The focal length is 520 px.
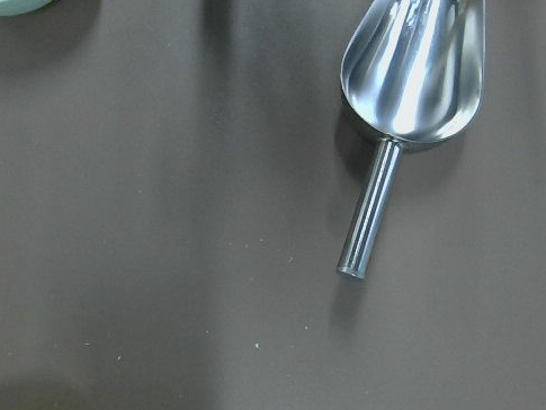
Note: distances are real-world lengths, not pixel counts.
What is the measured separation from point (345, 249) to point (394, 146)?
2.94 inches

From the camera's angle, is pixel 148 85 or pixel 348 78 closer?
pixel 348 78

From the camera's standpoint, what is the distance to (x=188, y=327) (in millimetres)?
364

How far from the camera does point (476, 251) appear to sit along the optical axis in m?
0.376

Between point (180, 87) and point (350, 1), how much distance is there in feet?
0.476

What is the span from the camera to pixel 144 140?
0.383 meters

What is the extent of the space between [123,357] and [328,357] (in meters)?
0.144

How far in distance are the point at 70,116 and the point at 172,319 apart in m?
0.168

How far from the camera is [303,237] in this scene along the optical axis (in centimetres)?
37.5

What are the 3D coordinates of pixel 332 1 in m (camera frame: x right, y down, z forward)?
(0.045, -0.155, 0.403)

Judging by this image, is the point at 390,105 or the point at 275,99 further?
the point at 275,99

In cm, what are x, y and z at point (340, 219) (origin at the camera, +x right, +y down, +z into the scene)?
(4.9, 1.0, 37.8)

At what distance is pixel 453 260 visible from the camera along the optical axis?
37.5 centimetres

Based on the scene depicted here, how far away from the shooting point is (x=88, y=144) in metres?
0.382

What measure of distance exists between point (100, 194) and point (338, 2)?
0.229 m

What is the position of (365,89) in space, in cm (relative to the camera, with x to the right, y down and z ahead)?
(6.3, -7.9, 36.0)

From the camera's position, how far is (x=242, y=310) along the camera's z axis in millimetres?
366

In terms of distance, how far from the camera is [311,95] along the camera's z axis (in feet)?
1.283

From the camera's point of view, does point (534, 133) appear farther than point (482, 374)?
Yes

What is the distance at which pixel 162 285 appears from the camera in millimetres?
368

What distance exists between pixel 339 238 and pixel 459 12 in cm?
18.3
